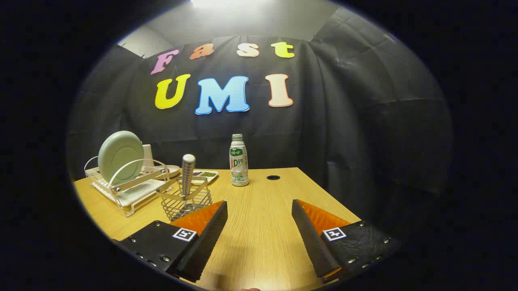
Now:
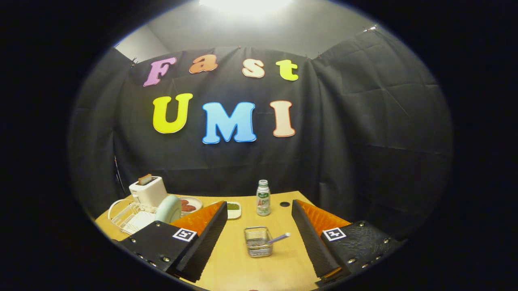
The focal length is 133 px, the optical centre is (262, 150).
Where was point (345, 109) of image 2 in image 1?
[344, 73]
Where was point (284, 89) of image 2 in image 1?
[280, 65]
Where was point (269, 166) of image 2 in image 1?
[265, 138]
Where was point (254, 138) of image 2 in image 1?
[247, 108]
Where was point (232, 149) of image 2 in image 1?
[224, 119]
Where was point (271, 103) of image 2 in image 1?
[266, 77]
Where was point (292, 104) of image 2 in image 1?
[289, 76]
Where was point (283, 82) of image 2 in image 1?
[279, 59]
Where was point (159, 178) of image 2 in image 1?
[148, 145]
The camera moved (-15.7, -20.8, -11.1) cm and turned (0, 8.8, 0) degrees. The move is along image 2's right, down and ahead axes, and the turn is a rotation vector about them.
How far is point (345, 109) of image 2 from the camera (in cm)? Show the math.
In image 1: (344, 73)
Lens distortion: too large to triangulate
Depth: about 72.3 cm
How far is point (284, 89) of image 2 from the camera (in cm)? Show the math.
In image 1: (280, 65)
Lens distortion: too large to triangulate
Depth: about 93.1 cm
